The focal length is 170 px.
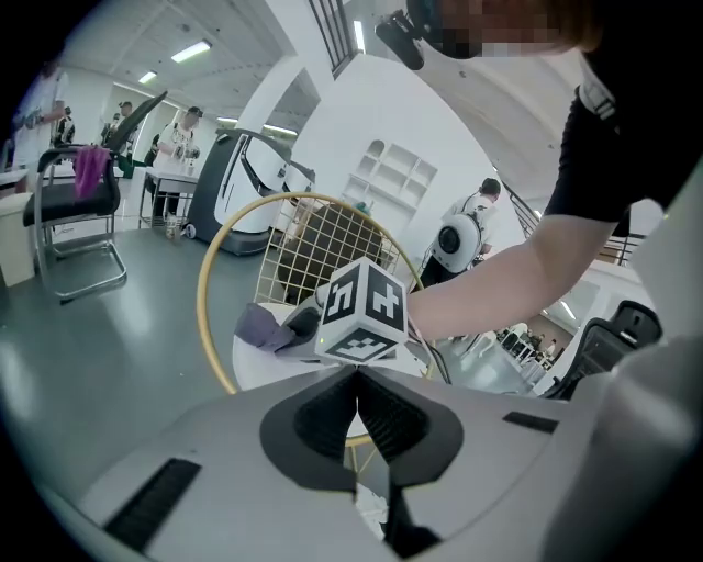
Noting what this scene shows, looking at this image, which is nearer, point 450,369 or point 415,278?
point 415,278

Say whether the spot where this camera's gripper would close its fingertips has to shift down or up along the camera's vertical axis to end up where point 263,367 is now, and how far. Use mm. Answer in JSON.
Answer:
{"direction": "down", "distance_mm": 68}

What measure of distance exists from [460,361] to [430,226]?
188.5 cm

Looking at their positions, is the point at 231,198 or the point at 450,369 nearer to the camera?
the point at 231,198

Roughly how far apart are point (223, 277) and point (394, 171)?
7.427ft

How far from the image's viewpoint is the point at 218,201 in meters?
1.072

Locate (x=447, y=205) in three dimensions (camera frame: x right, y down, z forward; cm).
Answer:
(130.5, -108.9, 204.7)

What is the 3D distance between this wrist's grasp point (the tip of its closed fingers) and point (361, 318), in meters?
0.029

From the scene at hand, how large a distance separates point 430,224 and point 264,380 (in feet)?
8.091

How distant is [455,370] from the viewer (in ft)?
5.370

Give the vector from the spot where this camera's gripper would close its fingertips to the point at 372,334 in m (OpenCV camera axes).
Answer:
(0.006, -0.012, 0.020)

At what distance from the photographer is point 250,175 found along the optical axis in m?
1.081

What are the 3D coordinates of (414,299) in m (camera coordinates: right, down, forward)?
(0.076, 0.021, 0.204)

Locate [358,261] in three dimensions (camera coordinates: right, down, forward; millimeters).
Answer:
(3, -20, 157)

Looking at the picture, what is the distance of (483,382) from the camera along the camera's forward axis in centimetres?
163.9

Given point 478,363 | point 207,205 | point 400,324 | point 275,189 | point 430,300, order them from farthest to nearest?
point 478,363, point 275,189, point 207,205, point 430,300, point 400,324

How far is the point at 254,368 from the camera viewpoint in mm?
194

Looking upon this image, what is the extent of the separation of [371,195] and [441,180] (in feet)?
3.312

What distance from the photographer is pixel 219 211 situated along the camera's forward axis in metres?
1.101

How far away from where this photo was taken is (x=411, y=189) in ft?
6.630

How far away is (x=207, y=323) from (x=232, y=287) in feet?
3.684

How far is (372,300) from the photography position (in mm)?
137

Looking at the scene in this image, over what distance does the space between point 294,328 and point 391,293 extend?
171 millimetres

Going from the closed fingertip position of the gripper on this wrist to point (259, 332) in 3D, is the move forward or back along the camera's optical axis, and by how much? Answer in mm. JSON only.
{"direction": "forward", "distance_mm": 97}

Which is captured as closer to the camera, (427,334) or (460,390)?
(460,390)

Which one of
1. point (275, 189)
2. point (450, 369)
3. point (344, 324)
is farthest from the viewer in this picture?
point (450, 369)

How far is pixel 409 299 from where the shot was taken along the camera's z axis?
0.684ft
